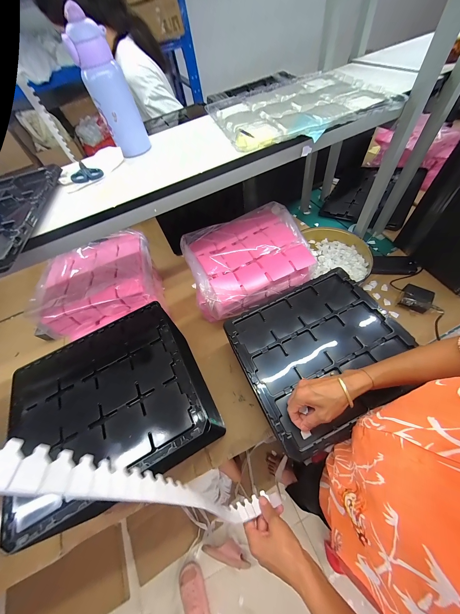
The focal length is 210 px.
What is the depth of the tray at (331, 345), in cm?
50.0
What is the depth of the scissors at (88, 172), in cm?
49.7
